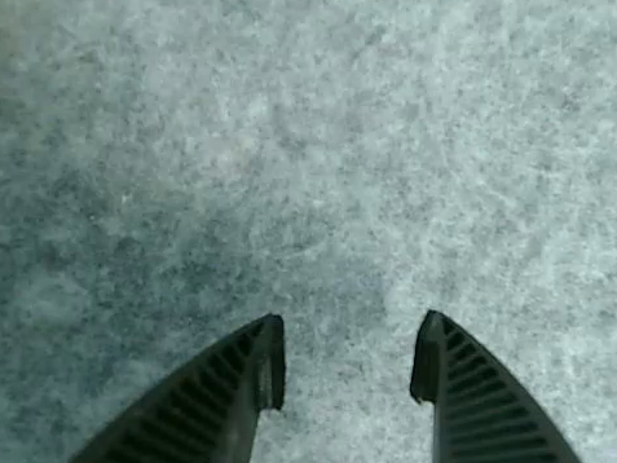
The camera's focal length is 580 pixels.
How far away does the spot at pixel <487, 367> sit from the point where this was shot (mm)? -> 104 mm
The spot at pixel <250, 27> and the spot at pixel <13, 95>: distance (mm)? -> 56 mm
Looking at this photo, what's the depth of the spot at pixel <13, 95> (mm)? -> 134 mm
Which object has the greater depth, the spot at pixel <387, 120> or the spot at pixel <97, 459>? -> The spot at pixel <387, 120>
Distance of the spot at pixel <97, 459> relative to the spot at pixel <487, 367> (mm)? -> 65 mm
How far are the spot at pixel <100, 309> and the spot at pixel <387, 120> from each other (mm)? -> 81 mm
Tell me the distance from the viewpoint to the spot at pixel <100, 309>. Answer in mm. -> 131 mm
For this image, determine the depth of the spot at pixel <250, 27>. Answer in mm. -> 142 mm
